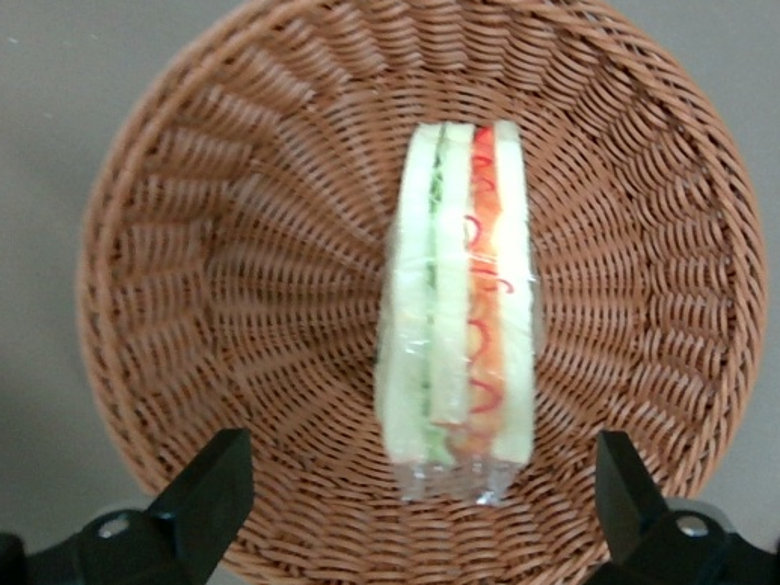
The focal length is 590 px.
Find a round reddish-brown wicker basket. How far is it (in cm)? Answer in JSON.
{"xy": [211, 231], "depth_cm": 27.8}
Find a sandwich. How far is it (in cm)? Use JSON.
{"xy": [460, 299], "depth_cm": 20.3}
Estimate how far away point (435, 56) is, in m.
0.268
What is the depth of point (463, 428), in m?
0.178
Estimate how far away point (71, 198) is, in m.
0.284
